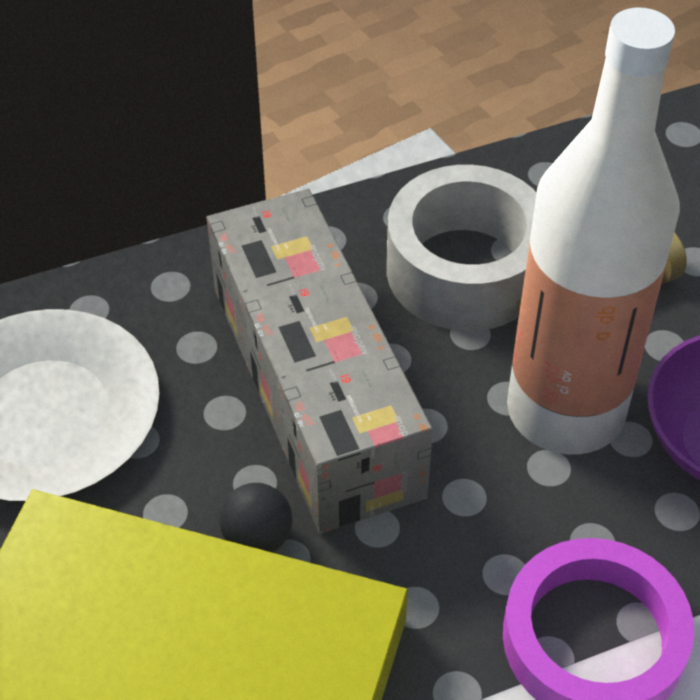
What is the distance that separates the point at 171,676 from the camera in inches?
29.38

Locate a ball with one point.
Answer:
(256,516)

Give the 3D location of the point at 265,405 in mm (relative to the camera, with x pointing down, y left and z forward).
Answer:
(35, 53, 896)

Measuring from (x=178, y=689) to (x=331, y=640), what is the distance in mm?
85

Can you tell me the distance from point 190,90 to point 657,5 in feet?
4.723

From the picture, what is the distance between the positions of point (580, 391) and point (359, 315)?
0.139 meters

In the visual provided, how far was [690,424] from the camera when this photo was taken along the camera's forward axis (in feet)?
2.913

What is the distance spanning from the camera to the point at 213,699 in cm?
73.8

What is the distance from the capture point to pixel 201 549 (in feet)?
2.605

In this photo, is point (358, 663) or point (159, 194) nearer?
point (358, 663)

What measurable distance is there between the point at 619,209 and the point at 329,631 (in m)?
0.271

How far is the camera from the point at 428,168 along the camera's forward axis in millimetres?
1036

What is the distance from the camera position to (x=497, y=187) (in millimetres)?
956

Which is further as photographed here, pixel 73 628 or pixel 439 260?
pixel 439 260

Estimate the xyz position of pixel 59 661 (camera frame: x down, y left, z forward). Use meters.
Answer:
(0.166, 0.154, 0.752)

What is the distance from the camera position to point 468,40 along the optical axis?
2.461 m

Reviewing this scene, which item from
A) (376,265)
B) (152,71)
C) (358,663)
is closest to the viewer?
(358,663)

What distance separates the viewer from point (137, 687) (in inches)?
29.23
